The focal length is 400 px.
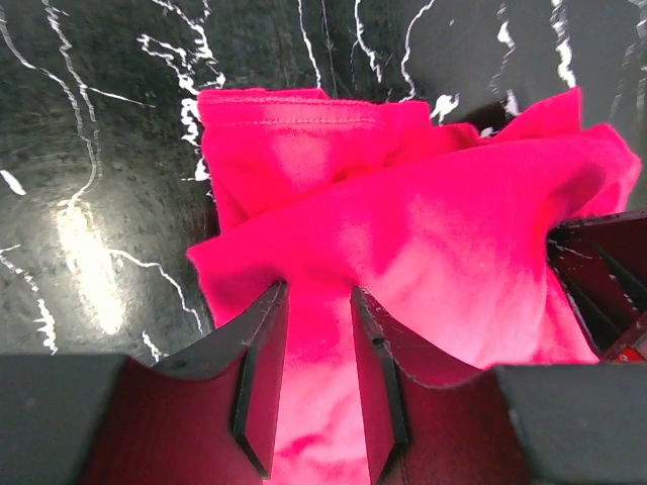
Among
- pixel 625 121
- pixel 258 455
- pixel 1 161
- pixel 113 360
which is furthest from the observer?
pixel 625 121

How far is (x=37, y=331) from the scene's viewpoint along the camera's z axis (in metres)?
0.159

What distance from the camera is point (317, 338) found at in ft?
0.547

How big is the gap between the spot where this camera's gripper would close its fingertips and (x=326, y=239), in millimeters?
22

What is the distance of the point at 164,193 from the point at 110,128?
1.20 inches

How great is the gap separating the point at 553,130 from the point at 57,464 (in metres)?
0.224

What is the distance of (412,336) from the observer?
9.5 cm

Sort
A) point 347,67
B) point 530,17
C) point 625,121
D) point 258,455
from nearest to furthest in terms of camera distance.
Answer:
point 258,455 < point 347,67 < point 530,17 < point 625,121

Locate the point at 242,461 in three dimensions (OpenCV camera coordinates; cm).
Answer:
(-1.6, 4.3, 7.8)

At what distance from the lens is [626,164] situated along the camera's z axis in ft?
0.602

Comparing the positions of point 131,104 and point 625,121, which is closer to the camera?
point 131,104

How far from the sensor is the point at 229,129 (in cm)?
15.3

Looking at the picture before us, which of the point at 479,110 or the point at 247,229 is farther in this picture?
the point at 479,110

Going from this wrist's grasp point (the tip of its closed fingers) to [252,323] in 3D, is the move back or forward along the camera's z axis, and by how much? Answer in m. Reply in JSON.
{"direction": "back", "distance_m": 0.047}

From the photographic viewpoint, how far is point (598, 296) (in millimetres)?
170

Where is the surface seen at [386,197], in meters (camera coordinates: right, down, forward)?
(0.024, -0.019, 0.157)

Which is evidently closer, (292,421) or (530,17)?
(292,421)

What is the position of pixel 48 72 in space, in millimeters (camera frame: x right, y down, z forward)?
(-99, -62, 139)

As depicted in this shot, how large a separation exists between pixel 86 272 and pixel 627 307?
21.7cm

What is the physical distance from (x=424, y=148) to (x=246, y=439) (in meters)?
0.143

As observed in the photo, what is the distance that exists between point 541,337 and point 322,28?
182mm

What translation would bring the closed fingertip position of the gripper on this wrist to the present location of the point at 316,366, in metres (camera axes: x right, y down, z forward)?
(-0.002, 0.033, 0.021)

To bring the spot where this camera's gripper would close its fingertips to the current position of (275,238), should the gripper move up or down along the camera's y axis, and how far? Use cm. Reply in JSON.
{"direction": "up", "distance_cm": 2.2}

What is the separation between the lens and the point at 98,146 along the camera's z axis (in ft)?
0.491

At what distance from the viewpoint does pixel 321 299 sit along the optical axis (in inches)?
6.34

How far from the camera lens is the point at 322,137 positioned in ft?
0.521
